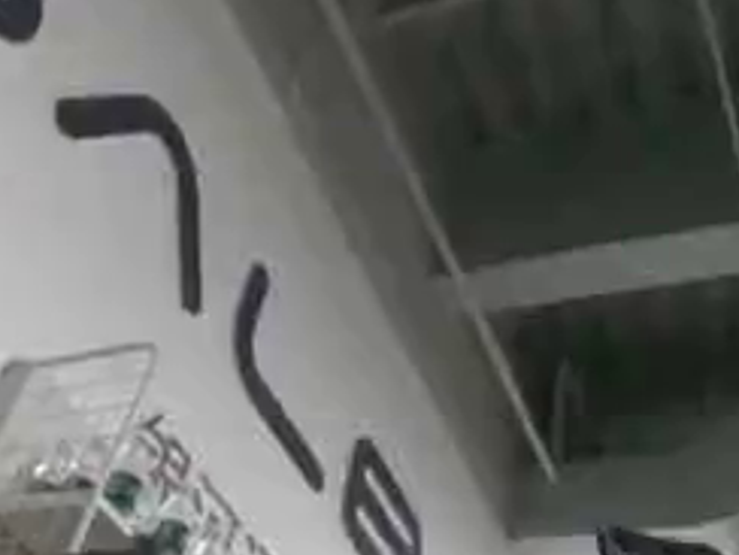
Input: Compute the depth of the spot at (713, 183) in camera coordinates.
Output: That's 17.9 in.
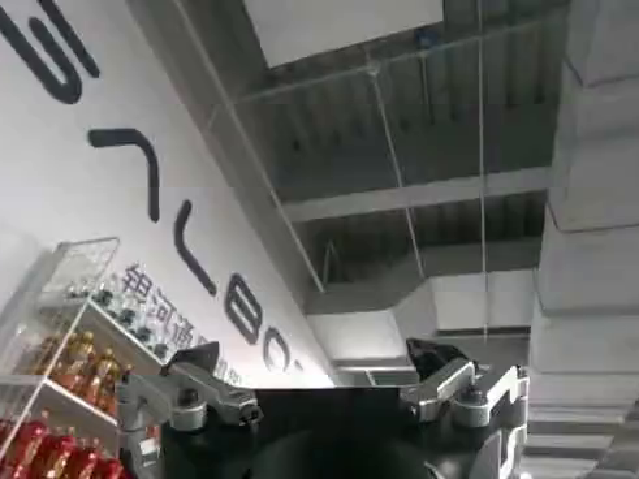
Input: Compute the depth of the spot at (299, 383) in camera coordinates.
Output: That's 20.8 in.
